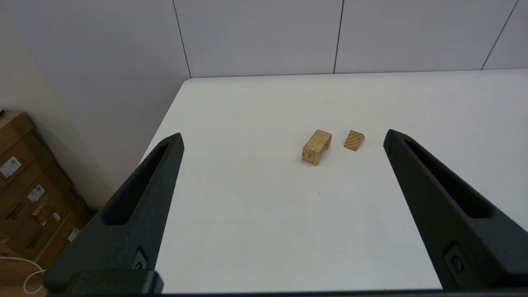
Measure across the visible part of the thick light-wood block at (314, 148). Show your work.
Real span ≈ 6.5 cm
Opposite edges: (306, 161), (326, 132)
Span in the image = √((326 - 306)² + (161 - 132)²) = 35 px
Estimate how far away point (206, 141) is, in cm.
51.7
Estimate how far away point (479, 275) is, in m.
0.068
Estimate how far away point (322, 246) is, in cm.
34.4
